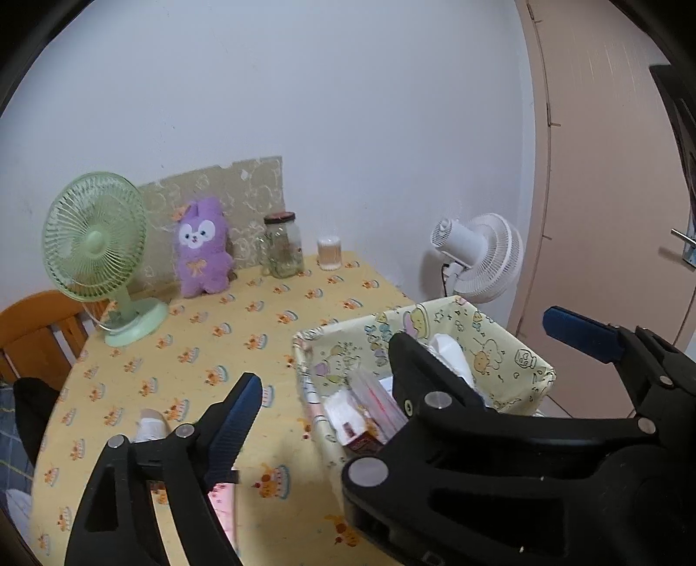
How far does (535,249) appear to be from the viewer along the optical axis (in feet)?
3.219

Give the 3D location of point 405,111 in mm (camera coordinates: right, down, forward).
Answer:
(157, -560, 618)

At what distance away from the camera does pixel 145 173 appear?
44.1 centimetres

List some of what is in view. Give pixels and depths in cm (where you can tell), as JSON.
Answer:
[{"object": "pink packet", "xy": [222, 501], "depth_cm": 17.0}, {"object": "green fan", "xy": [94, 237]}, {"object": "yellow table", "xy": [209, 331], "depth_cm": 41.6}, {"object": "white fan", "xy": [479, 257], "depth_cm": 70.3}, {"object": "purple plush", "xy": [202, 253], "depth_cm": 50.4}]

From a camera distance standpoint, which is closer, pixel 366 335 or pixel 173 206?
pixel 366 335

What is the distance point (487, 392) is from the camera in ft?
0.830

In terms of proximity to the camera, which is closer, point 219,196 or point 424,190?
point 219,196

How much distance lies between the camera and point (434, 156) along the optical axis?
72.0cm

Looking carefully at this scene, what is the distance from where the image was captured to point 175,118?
412 mm

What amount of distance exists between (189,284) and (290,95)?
51.3 cm

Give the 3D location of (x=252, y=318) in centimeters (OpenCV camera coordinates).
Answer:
(-17.3, 2.3, 45.0)

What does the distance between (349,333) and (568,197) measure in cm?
110.0

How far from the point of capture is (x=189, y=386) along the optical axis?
0.305 m

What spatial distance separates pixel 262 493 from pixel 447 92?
1035mm

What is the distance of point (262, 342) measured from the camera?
39.1 cm

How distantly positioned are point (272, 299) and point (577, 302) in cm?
113.9

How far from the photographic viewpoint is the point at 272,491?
19.4 centimetres

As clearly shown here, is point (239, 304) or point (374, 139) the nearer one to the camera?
point (239, 304)
